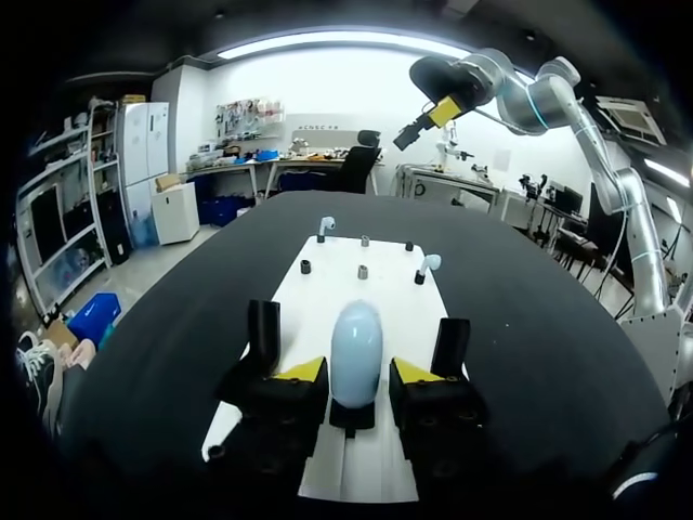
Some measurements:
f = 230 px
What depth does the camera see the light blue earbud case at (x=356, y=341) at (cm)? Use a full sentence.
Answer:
The distance between the lens and the light blue earbud case at (x=356, y=341) is 8.9 centimetres.
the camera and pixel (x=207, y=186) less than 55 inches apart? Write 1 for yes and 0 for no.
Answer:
0
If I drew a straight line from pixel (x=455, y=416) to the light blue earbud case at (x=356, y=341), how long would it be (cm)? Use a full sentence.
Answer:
The light blue earbud case at (x=356, y=341) lies at a distance from pixel (x=455, y=416) of about 4.8 centimetres.
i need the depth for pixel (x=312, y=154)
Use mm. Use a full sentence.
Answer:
The range from the camera to pixel (x=312, y=154) is 2520 millimetres.
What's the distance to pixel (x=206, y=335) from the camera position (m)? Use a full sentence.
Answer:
Pixel (x=206, y=335) has a depth from the camera of 0.156 metres.
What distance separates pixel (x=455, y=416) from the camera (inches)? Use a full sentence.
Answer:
The distance between the lens and pixel (x=455, y=416) is 2.5 inches.
